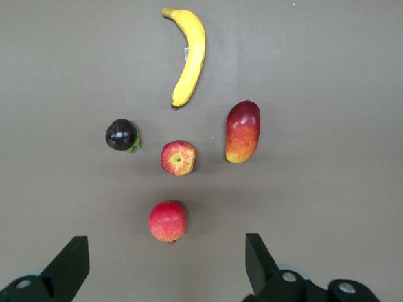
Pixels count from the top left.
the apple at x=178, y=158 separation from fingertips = 33.2 cm
